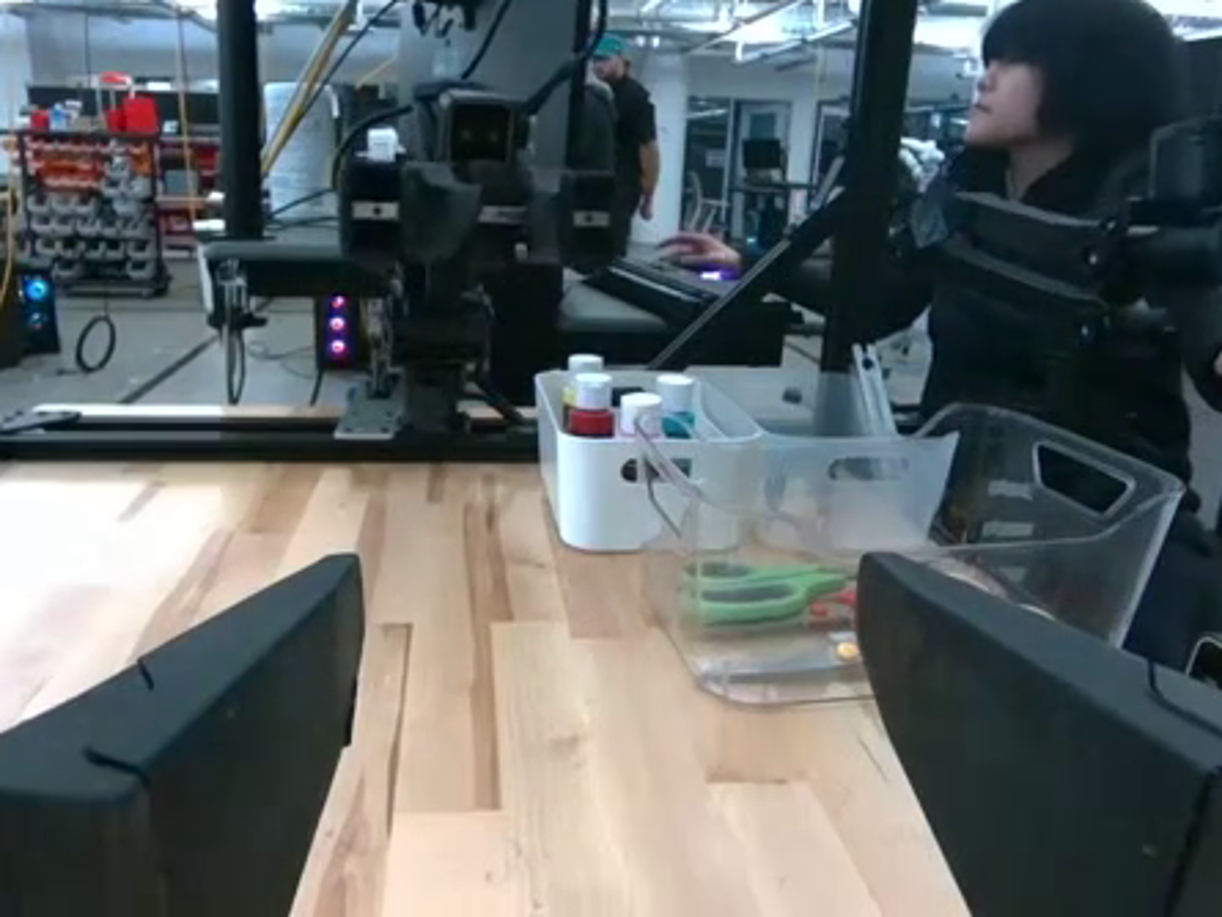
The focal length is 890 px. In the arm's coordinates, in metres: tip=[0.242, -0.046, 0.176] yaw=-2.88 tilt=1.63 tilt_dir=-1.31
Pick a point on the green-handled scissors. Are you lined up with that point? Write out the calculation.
Green-handled scissors: pixel (737, 591)
Spot straight below the gripper: below the picture
Offset right in the picture ≈ 0.113 m
Offset up in the picture ≈ 0.379 m
Picture right, in the arm's axes = (cos(yaw), sin(yaw)) = (cos(-2.88), sin(-2.88)) = (-0.966, -0.259)
Picture up, in the arm's axes = (-sin(yaw), cos(yaw)) = (0.259, -0.966)
Move = offset right * picture right + offset up * picture up = 0.113 * (-0.966, -0.259) + 0.379 * (0.259, -0.966) = (-0.011, -0.395) m
New position = tip + move = (0.242, -0.046) + (-0.011, -0.395) = (0.231, -0.441) m
Length of the move = sqrt((-0.011)^2 + (-0.395)^2) = 0.395 m
Lined up (within 0.02 m)? 0.395 >= 0.02, so no
